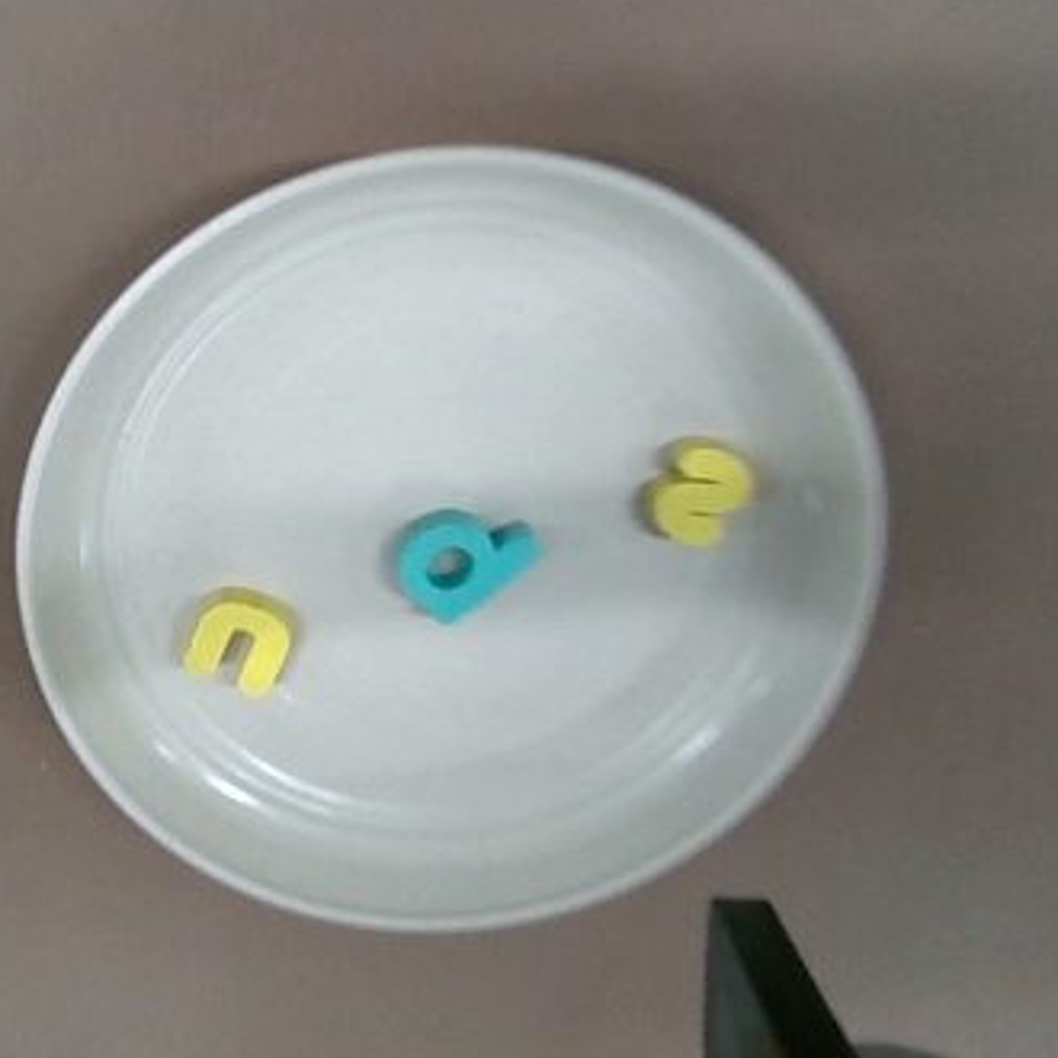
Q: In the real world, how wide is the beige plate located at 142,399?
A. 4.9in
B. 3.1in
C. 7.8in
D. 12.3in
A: C
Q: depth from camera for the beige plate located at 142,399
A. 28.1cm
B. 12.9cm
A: A
